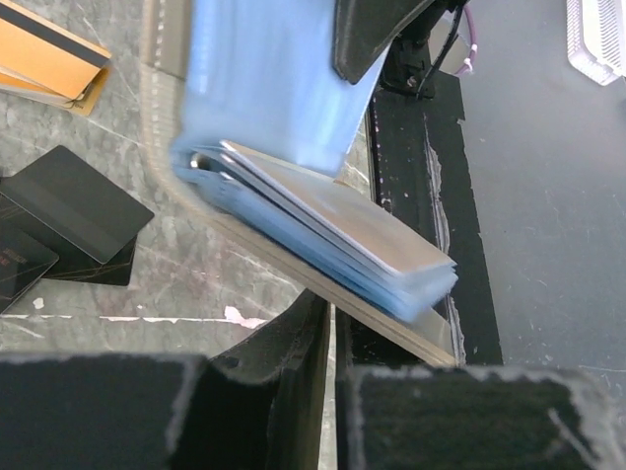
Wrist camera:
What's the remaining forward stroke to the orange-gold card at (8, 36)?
231 mm

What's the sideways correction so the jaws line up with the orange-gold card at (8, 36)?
left: 252 mm

